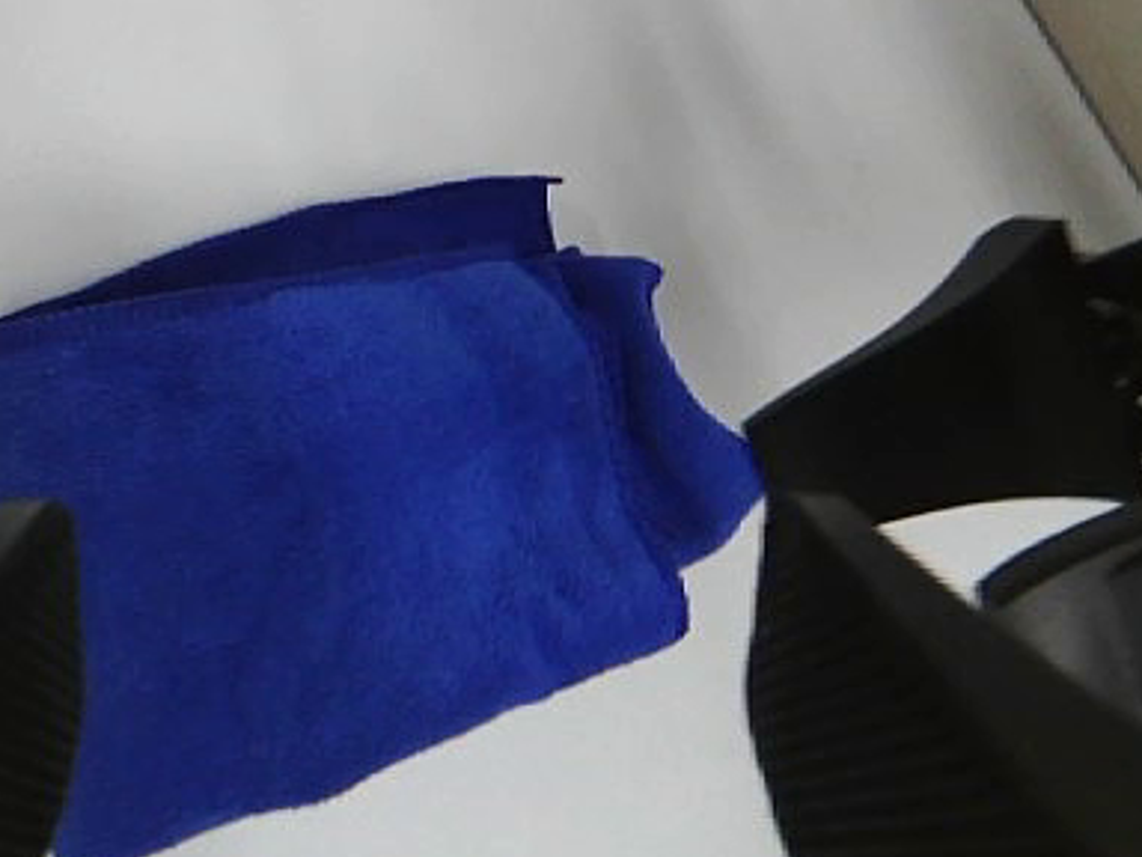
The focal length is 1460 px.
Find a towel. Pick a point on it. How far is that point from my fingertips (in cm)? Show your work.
Where the fingertips would meet: at (413, 603), depth ≈ 12.1 cm
Towel: at (391, 468), depth ≈ 30.7 cm
Forward = object depth - fingertip depth = 30.7 - 12.1 = 18.6 cm
Right of the fingertips ≈ -0.5 cm
Down from the fingertips ≈ 2.1 cm
Total distance = √(forward² + right² + down²) = √(18.6² + (-0.5)² + 2.1²) = 18.7 cm
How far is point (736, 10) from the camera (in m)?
0.465
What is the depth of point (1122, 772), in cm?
7.9
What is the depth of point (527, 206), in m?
0.390
